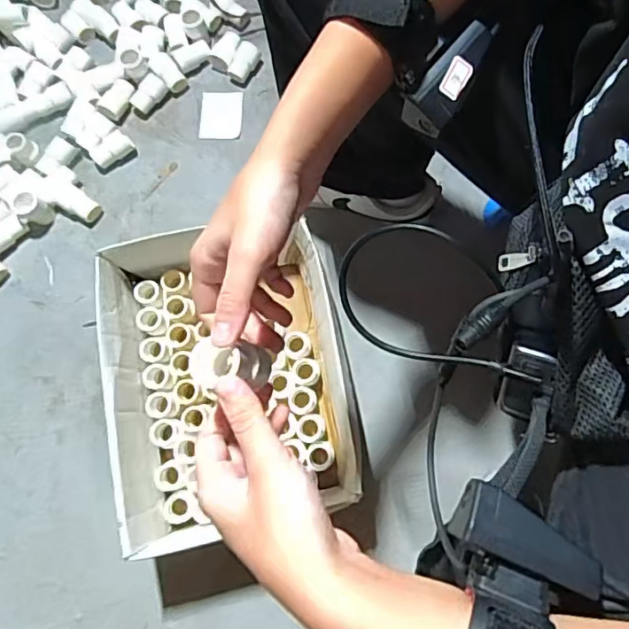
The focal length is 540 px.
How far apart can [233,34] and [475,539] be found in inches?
27.23

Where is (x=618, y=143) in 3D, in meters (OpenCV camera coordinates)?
(0.152, -0.086, 0.241)

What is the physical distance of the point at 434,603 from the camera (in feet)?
0.807

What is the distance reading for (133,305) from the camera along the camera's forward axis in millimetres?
639

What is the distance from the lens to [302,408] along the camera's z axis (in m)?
0.632

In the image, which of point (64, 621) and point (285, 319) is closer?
point (285, 319)

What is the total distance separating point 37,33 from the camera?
28.51 inches

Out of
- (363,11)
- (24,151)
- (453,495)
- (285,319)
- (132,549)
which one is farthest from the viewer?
(24,151)

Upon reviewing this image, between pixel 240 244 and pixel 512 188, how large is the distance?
216mm

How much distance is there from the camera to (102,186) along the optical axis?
72.8 centimetres

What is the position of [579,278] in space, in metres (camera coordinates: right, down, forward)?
(0.156, -0.022, 0.296)

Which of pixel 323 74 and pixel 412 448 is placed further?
pixel 412 448

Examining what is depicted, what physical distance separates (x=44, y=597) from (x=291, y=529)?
517 mm

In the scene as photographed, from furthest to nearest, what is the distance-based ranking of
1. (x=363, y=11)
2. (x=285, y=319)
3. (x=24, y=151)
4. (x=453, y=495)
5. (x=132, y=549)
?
(x=24, y=151) → (x=453, y=495) → (x=132, y=549) → (x=285, y=319) → (x=363, y=11)

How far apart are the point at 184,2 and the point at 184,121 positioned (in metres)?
0.162

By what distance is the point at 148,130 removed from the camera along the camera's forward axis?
729mm

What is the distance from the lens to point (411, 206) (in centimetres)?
61.7

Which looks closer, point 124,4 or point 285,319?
point 285,319

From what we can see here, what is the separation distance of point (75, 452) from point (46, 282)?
0.206 m

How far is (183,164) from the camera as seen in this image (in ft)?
2.378

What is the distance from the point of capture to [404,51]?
0.308 meters

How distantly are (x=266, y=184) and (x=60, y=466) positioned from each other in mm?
521

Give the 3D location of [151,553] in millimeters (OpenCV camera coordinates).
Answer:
(-141, 208, 541)
